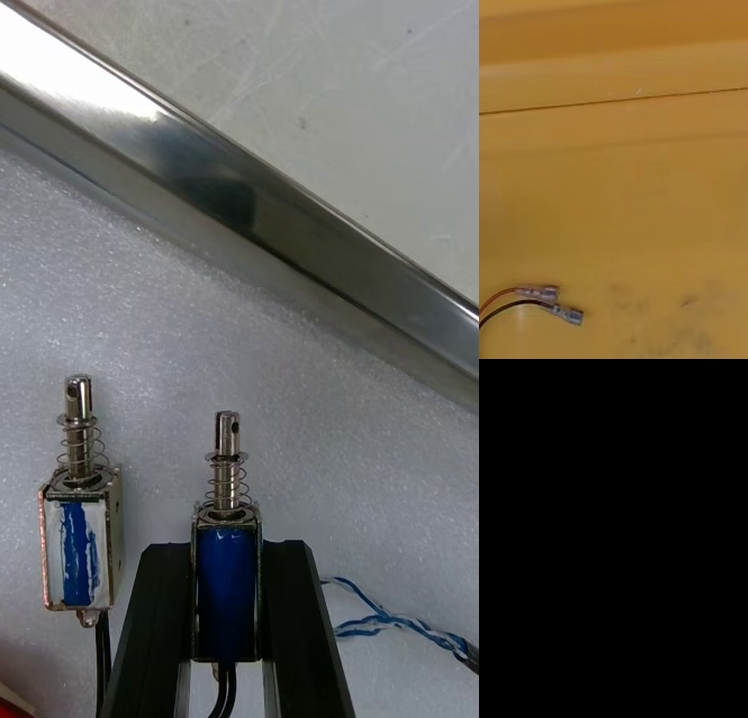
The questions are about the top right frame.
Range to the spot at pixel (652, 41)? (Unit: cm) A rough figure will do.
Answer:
16 cm
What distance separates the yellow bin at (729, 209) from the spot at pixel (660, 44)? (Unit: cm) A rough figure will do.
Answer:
11 cm
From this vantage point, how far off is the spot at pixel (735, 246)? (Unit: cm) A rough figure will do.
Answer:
26 cm
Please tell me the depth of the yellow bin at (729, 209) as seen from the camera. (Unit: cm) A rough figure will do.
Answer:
25 cm
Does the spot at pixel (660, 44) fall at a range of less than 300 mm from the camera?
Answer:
Yes
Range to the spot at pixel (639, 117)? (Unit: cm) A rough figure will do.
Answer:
16 cm
